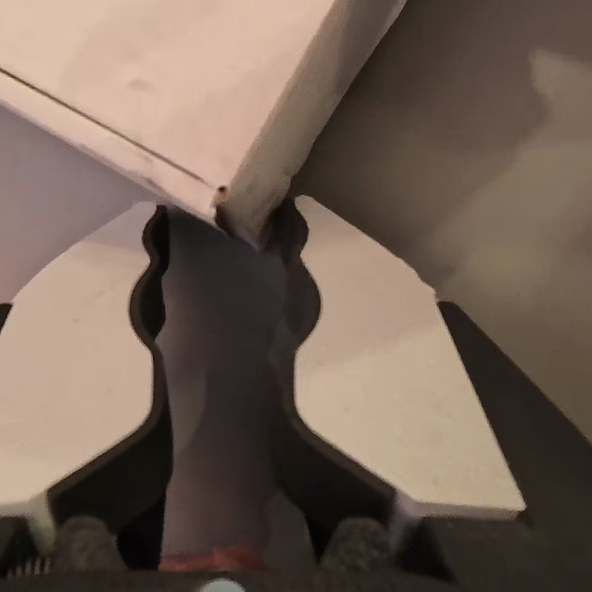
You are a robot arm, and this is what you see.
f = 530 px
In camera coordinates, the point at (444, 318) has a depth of 0.094 m.
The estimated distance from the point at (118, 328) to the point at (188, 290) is 0.061 m.
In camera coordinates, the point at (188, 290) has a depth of 0.145 m.
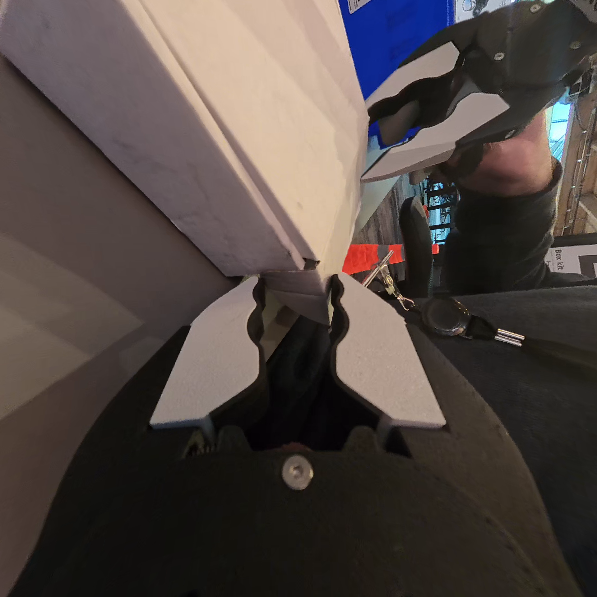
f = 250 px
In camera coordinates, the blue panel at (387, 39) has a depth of 0.255 m.
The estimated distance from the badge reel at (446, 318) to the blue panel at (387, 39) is 0.287 m.
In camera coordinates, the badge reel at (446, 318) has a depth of 0.204 m.
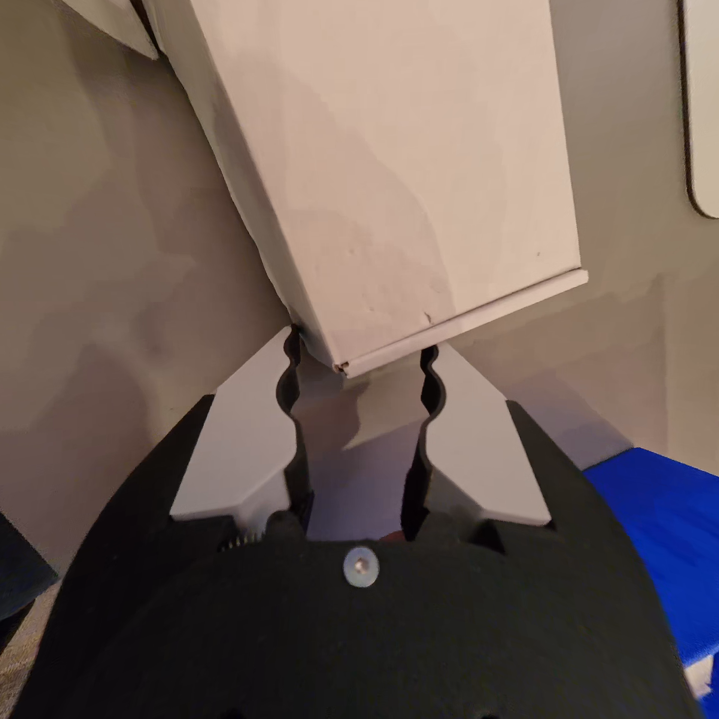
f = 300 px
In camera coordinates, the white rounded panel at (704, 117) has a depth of 0.170 m.
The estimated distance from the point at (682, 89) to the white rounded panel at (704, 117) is 0.020 m.
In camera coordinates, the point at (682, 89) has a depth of 0.168 m.
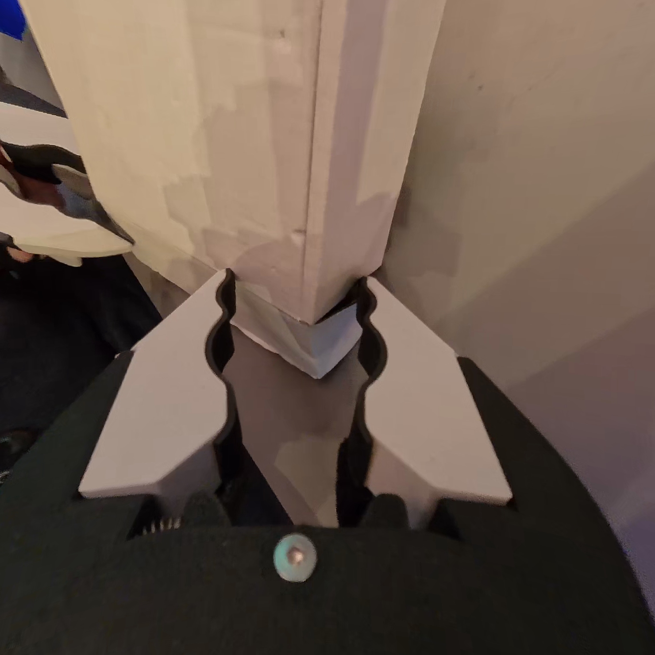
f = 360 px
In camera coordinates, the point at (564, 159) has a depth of 0.129 m.
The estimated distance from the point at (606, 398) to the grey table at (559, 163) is 0.083 m.
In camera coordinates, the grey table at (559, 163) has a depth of 0.129 m.
